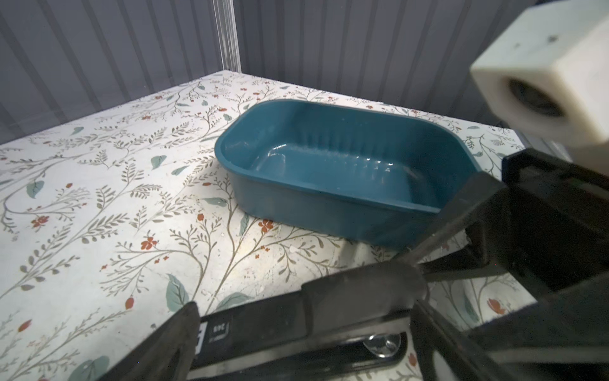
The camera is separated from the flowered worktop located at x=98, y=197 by 23 cm.
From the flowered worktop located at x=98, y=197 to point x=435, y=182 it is 38 cm.
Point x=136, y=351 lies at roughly 7 cm from the camera.
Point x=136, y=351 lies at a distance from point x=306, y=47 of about 64 cm.
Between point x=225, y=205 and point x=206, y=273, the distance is 8 cm.
